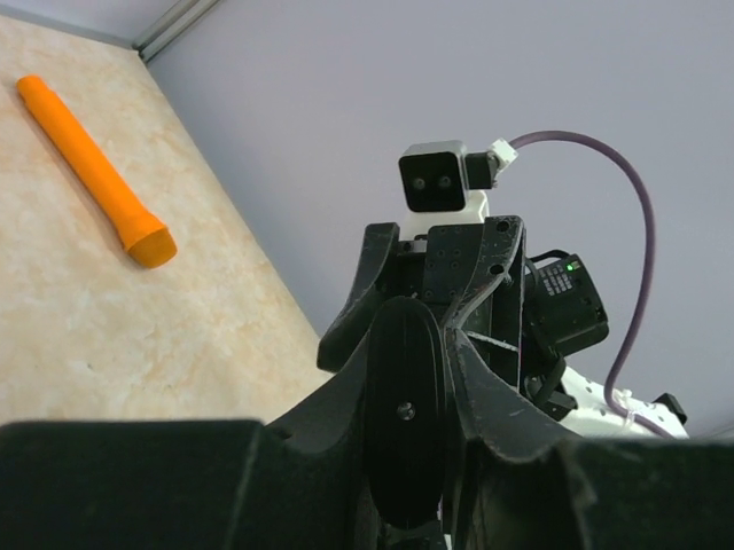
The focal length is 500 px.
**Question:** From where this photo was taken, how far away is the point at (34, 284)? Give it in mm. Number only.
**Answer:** 469

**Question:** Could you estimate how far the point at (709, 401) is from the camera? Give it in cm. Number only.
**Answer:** 72.7

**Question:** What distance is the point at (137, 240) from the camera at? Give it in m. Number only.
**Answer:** 0.557

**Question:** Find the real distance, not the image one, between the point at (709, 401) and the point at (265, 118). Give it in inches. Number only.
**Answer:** 33.3

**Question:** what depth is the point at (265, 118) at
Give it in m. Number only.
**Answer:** 0.831

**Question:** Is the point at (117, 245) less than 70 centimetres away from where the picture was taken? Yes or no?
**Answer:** yes

